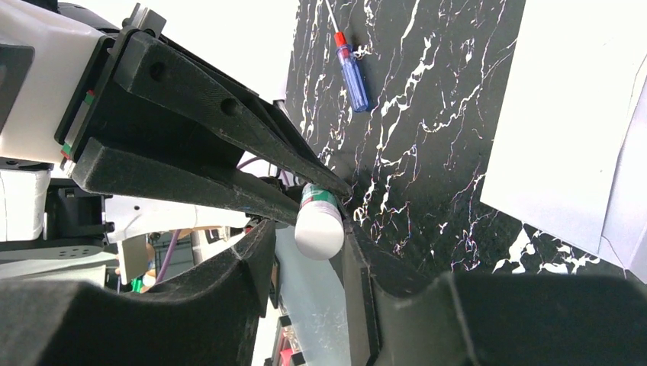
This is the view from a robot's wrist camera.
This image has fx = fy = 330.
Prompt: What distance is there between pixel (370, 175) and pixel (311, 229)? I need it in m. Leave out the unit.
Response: 0.328

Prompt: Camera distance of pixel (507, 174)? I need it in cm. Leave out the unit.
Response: 26.4

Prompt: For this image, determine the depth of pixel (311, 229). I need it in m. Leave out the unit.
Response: 0.136

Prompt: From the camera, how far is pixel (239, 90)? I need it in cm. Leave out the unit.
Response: 17.7

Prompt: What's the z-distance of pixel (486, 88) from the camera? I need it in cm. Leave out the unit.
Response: 27.6

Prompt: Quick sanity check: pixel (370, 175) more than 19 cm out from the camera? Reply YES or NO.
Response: YES

